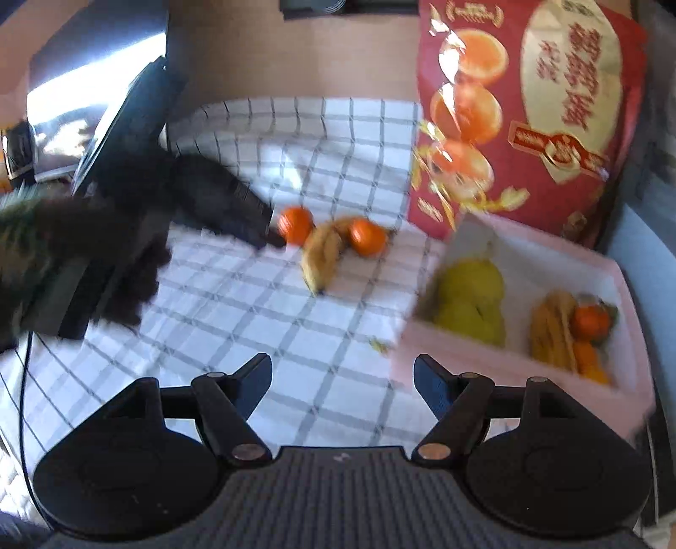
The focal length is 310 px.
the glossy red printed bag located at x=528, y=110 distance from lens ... 0.243 metres
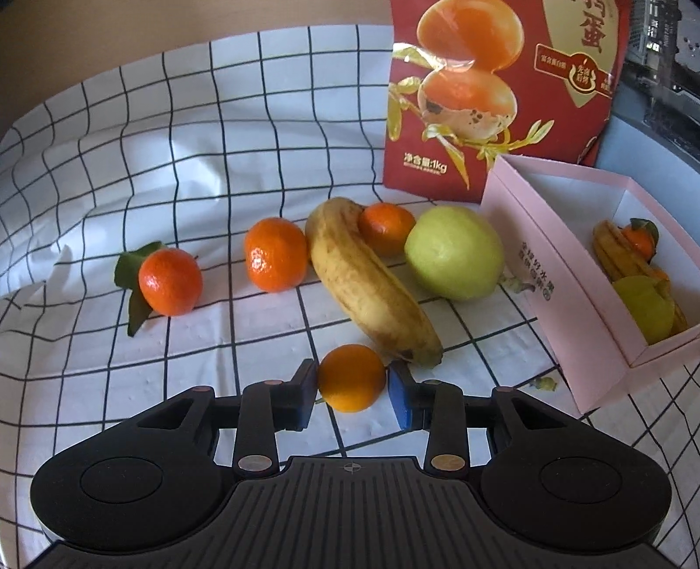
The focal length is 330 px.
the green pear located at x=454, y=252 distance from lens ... 0.182 metres
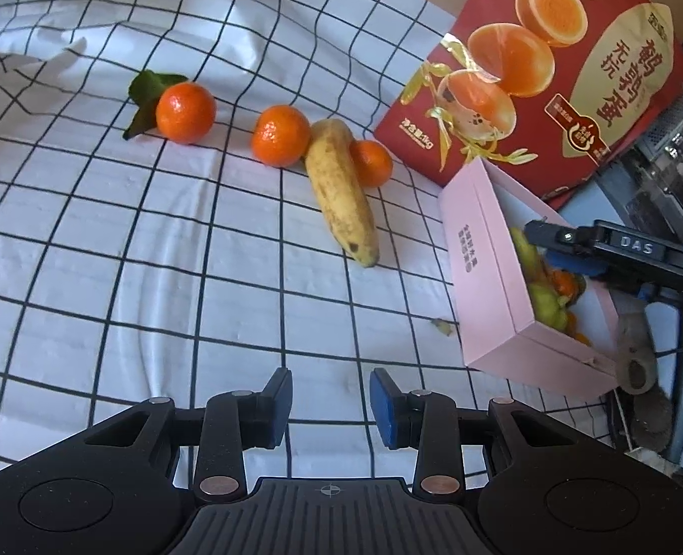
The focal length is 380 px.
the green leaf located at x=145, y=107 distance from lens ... 0.229 metres
